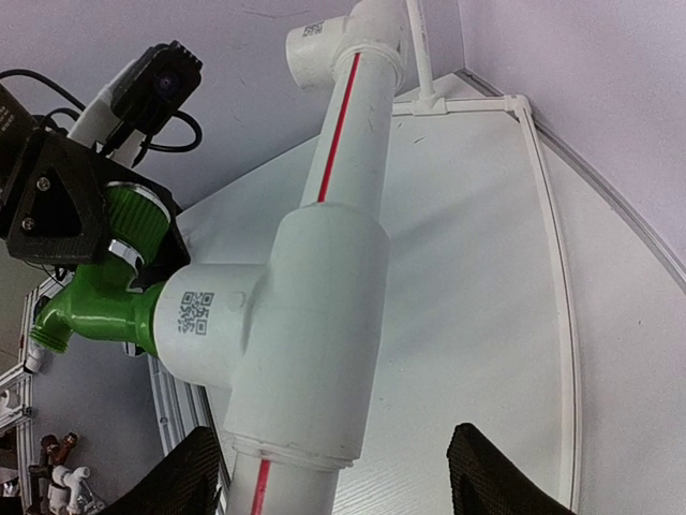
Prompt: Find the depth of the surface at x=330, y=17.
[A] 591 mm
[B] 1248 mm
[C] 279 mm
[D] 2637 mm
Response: [A]

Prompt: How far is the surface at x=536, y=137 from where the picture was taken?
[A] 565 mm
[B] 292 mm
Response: [A]

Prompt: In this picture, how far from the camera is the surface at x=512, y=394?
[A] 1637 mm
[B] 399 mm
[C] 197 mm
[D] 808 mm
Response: [B]

